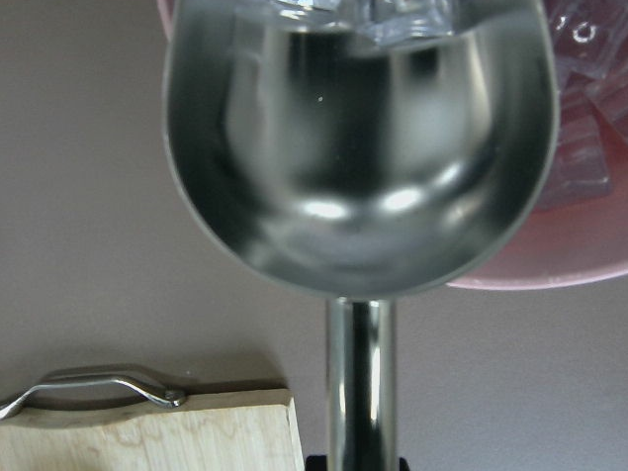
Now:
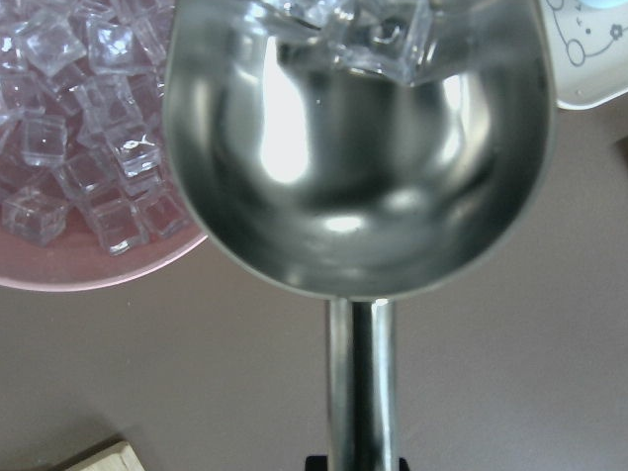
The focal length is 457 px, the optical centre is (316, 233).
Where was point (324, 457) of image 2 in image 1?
on the gripper
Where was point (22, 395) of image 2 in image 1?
[196, 299]
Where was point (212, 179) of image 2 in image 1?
moved
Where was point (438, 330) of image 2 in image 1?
out of view
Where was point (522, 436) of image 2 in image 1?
out of view
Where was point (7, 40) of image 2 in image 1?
out of view
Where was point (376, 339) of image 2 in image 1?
moved
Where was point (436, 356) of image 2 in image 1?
out of view
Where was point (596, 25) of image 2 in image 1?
out of view
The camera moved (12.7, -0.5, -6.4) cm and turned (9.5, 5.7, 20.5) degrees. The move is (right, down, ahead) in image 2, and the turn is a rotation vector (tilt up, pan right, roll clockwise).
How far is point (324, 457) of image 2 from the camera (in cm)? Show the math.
Same point in image 1: it moves with the camera, so can't triangulate
Depth ~ 12.1 cm
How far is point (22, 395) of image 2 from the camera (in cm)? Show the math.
Same point in image 1: (196, 299)
Lens distortion: small
Corrected for the turn = (196, 299) rotated by (-9.5, -5.7, -20.5) degrees = (188, 431)
Disparity in x = 188 - 22 = 166 px
Pixels from centre = 188 - 316 = -128 px
Depth = (focal length * move right - pixels from centre * move ahead) / disparity = (457 * 12.7 - (-128) * (-6.4)) / 166 = (5803.9 - 819.2) / 166 = 4984.7 / 166 = 30.0 cm
